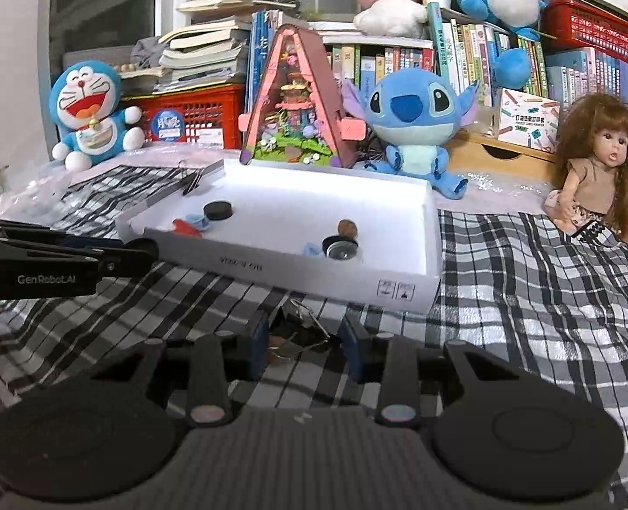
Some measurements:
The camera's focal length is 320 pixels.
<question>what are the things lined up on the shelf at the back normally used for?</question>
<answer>reading</answer>
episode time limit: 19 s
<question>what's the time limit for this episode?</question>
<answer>The episode time limit is 19 s.</answer>
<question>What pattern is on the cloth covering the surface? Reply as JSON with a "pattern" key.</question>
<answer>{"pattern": "plaid"}</answer>
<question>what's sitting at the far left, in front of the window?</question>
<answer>a blue and white cat plush toy</answer>
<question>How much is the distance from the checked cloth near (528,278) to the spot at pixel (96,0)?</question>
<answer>103.1 centimetres.</answer>
